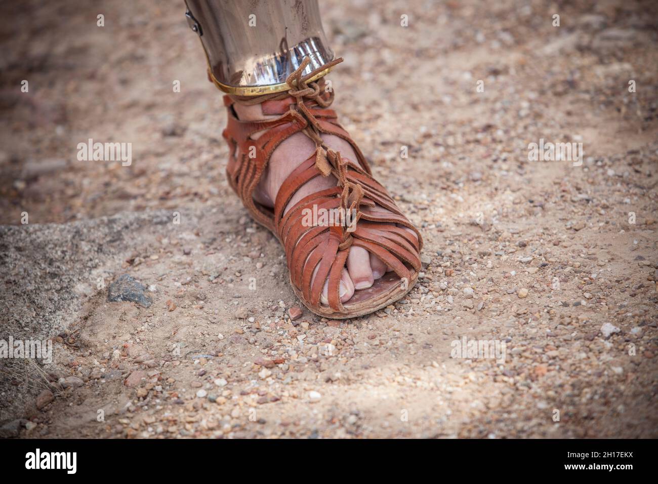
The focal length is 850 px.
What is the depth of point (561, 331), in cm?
68.1
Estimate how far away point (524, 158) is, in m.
0.912
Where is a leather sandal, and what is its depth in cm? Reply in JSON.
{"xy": [333, 200], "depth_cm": 72.7}
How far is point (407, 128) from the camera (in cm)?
100.2
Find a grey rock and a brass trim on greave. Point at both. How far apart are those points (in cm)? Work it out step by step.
Grey rock: at (128, 291), depth ≈ 77.1 cm
Brass trim on greave: at (259, 87), depth ≈ 74.0 cm
Difference in the image plane ≈ 21.7 cm
Depth difference = 77.1 - 74.0 = 3.1 cm
Straight-line distance = √(difference in the image plane² + depth difference²) = √(21.7² + 3.1²) = 21.9 cm
